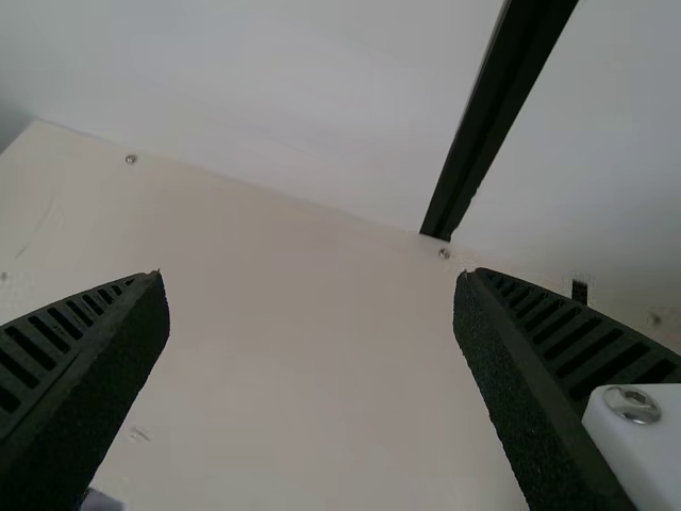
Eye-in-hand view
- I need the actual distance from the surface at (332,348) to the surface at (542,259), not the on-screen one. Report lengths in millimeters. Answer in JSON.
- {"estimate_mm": 269}
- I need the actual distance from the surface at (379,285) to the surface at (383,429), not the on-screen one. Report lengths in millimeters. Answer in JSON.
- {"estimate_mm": 158}
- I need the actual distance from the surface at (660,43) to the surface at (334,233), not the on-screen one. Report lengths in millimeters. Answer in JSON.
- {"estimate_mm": 352}
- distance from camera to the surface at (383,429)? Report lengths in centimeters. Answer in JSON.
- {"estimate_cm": 41.8}
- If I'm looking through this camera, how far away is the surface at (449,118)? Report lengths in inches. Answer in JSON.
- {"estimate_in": 14.8}
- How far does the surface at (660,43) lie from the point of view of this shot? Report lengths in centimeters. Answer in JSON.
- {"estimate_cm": 27.1}
